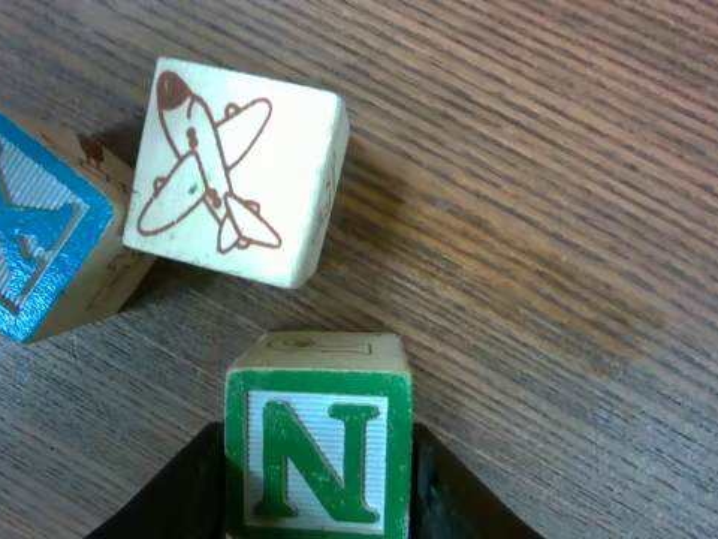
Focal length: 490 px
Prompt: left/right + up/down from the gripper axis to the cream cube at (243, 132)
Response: 1.1 cm left, 5.9 cm up

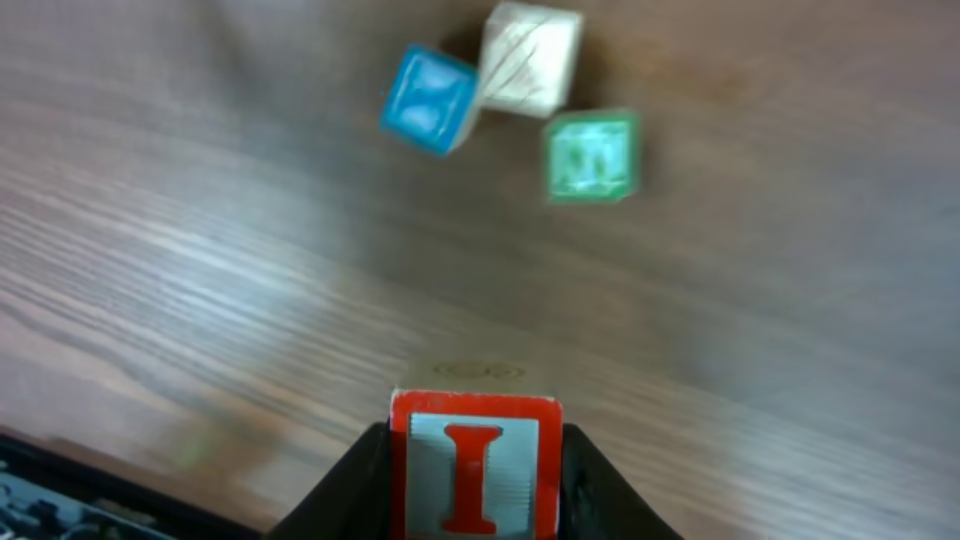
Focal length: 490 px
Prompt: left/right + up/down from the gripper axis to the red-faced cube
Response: 0.0 cm right, 1.0 cm up

